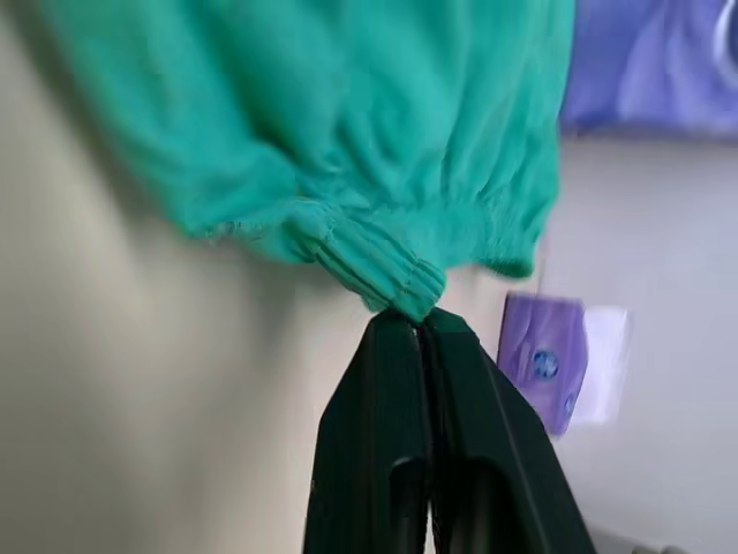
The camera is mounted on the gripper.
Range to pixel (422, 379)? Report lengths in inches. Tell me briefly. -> From the viewpoint of this photo, pixel (422, 379) is 2.7 inches away.
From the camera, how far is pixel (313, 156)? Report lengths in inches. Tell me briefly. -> From the viewpoint of this photo, pixel (313, 156) is 3.6 inches away.
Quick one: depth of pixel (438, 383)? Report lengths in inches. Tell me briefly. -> The estimated depth of pixel (438, 383) from the camera is 2.7 inches.
